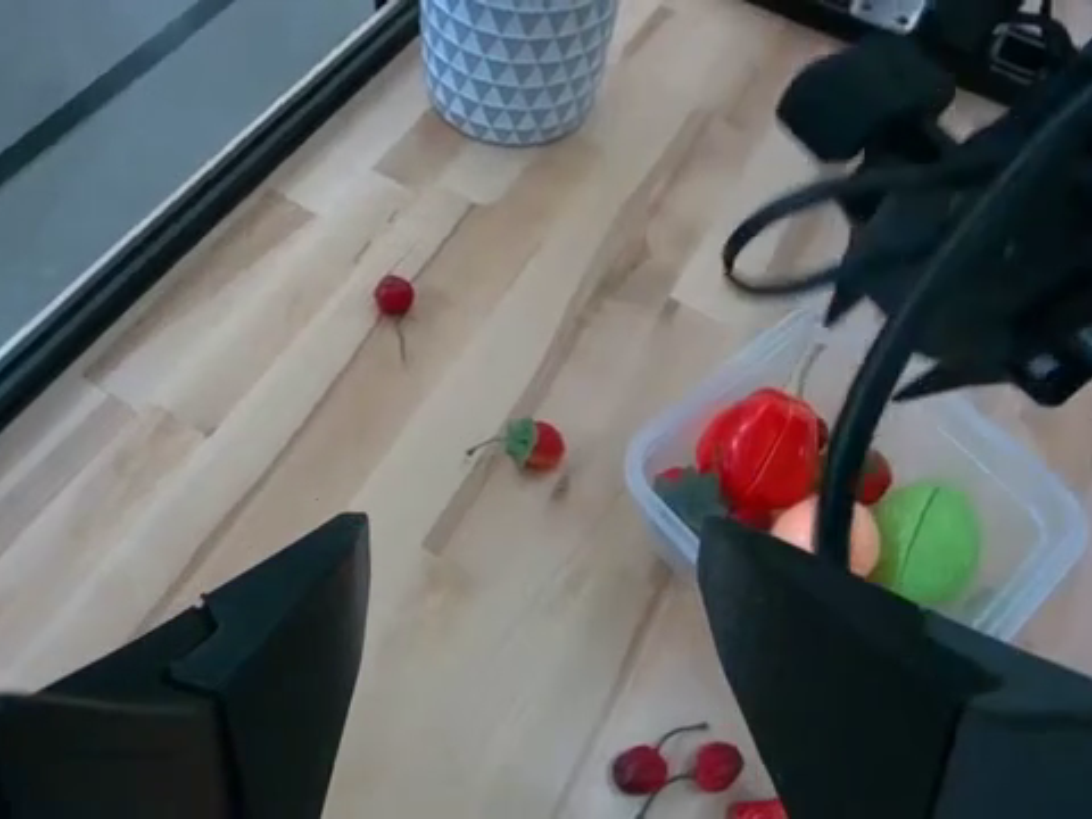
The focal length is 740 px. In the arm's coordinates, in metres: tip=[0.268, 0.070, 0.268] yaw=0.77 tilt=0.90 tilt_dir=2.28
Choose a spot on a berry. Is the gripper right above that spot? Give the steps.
Berry: at (638, 765)
Where the gripper would land: (446, 763)
Error right in the image ≈ 0.085 m
Error up in the image ≈ -0.002 m
Image right, in the arm's axes = (cos(yaw), sin(yaw)) = (cos(0.77), sin(0.77)) = (0.718, 0.696)
Image up, in the arm's axes = (-sin(yaw), cos(yaw)) = (-0.696, 0.718)
Move = error right × image right + error up × image up = 0.085 × (0.718, 0.696) + (-0.002) × (-0.696, 0.718) = (0.062, 0.058) m
New position = tip + move = (0.268, 0.070) + (0.062, 0.058) = (0.330, 0.128) m
Length of the move = √(0.062² + 0.058²) = 0.085 m
Lined up (within 0.02 m)? 0.085 ≥ 0.02, so no
